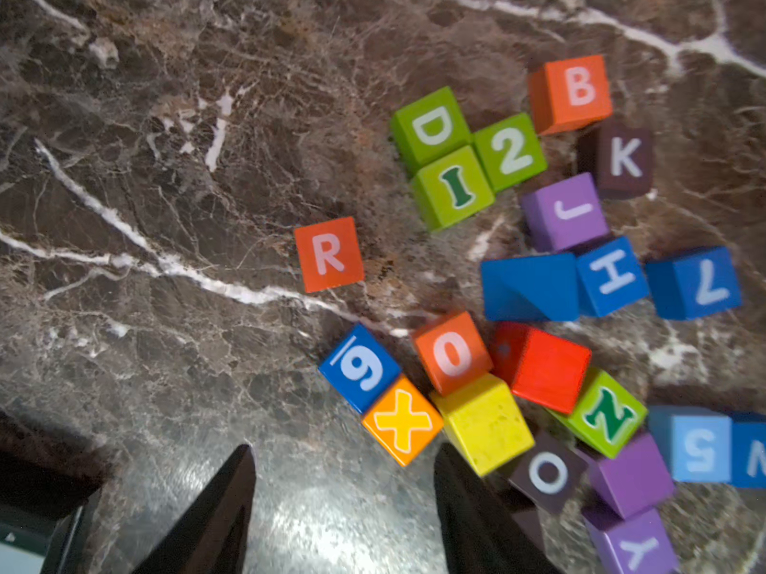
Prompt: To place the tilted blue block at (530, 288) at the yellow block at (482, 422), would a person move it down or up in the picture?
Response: down

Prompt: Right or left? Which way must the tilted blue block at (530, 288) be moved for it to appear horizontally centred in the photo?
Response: left

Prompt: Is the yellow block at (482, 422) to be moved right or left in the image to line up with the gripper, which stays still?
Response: left

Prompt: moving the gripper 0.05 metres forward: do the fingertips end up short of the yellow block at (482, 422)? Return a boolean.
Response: false

